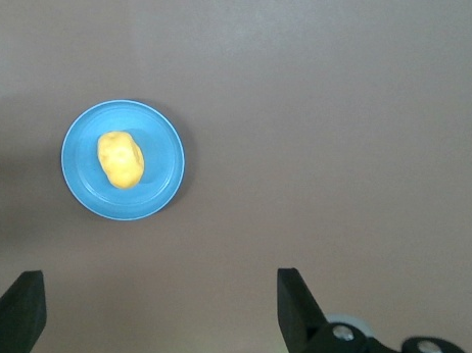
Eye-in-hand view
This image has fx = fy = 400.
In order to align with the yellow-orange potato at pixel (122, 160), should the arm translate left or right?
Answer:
For the yellow-orange potato at pixel (122, 160), it's left.
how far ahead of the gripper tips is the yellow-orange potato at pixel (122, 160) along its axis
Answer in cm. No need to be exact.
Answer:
Around 42 cm to go.
